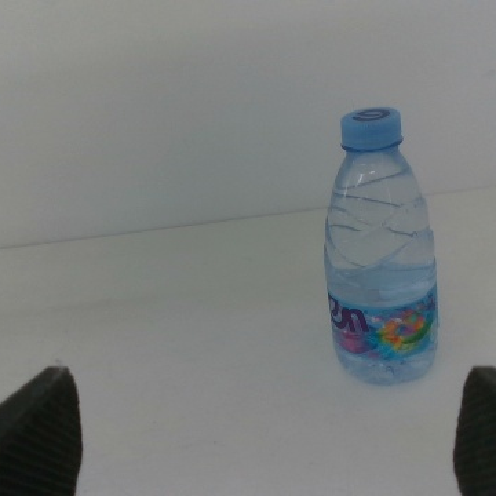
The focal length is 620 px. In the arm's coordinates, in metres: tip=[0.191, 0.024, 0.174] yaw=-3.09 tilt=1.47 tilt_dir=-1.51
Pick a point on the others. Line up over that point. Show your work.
Others: at (378, 262)
Going straight down, the gripper lands: below the picture
Offset right in the picture ≈ 0.060 m
Offset up in the picture ≈ 0.205 m
Picture right, in the arm's axes = (cos(yaw), sin(yaw)) = (cos(-3.09), sin(-3.09)) = (-0.999, -0.052)
Picture up, in the arm's axes = (-sin(yaw), cos(yaw)) = (0.052, -0.999)
Move = offset right * picture right + offset up * picture up = 0.060 * (-0.999, -0.052) + 0.205 * (0.052, -0.999) = (-0.049, -0.208) m
Goal = tip + move = (0.191, 0.024) + (-0.049, -0.208) = (0.142, -0.184) m
Length of the move = sqrt((-0.049)^2 + (-0.208)^2) = 0.214 m
Lined up before the move (within 0.02 m)? 0.214 >= 0.02, so no
